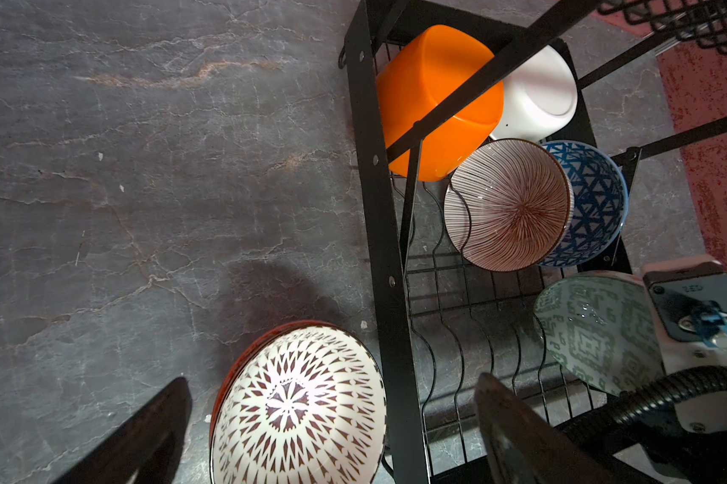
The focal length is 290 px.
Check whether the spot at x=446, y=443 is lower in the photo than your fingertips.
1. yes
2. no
1. yes
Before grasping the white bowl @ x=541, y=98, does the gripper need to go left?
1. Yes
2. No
2. No
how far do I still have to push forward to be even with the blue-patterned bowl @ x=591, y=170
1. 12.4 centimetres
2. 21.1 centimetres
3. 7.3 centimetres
2. 21.1 centimetres
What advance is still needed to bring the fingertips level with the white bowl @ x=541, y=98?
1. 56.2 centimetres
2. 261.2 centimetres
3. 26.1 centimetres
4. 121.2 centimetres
3. 26.1 centimetres
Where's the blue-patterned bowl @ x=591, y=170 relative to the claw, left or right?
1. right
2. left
1. right
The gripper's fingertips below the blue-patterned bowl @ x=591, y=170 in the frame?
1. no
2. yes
2. yes
